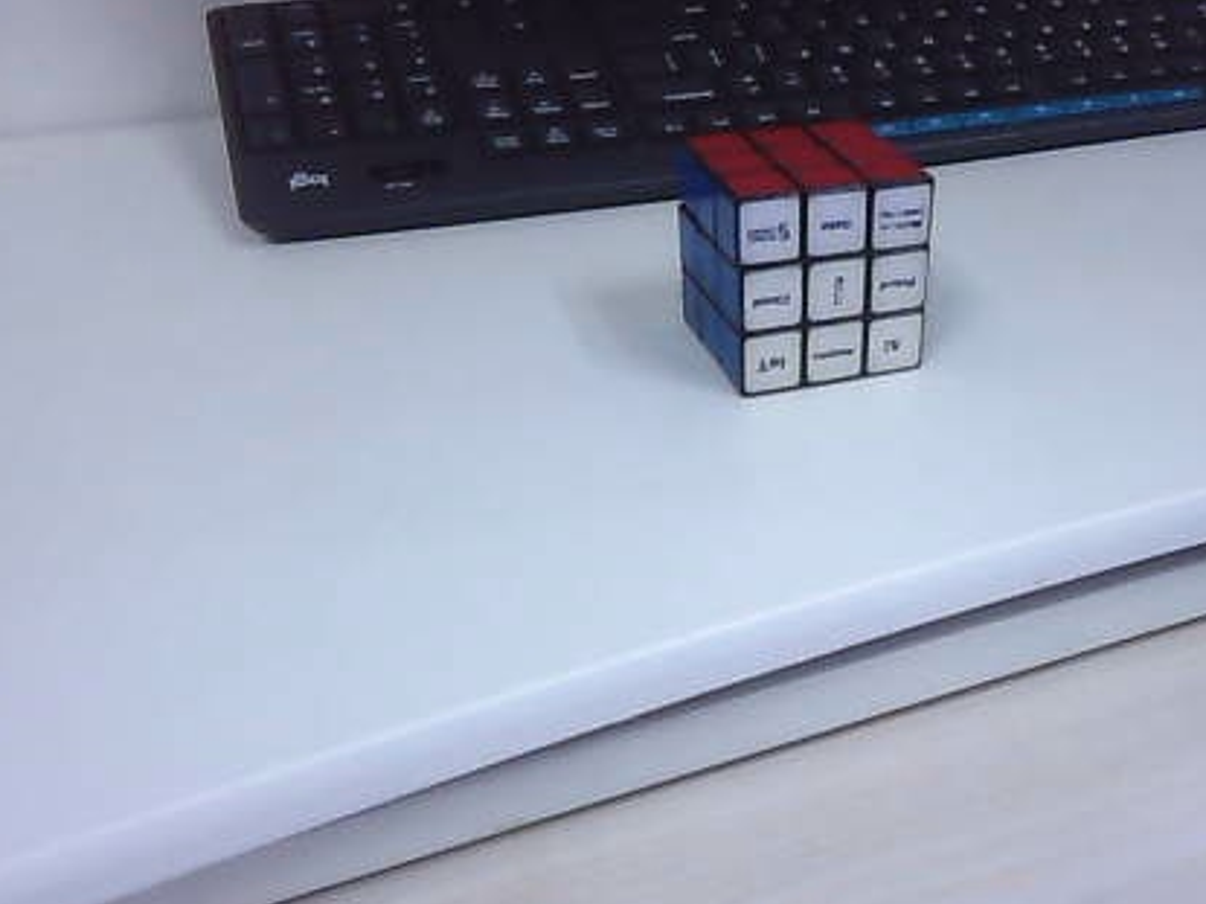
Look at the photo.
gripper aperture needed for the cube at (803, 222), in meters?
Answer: approx. 0.074 meters
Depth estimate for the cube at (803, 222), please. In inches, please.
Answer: approx. 14.0 inches
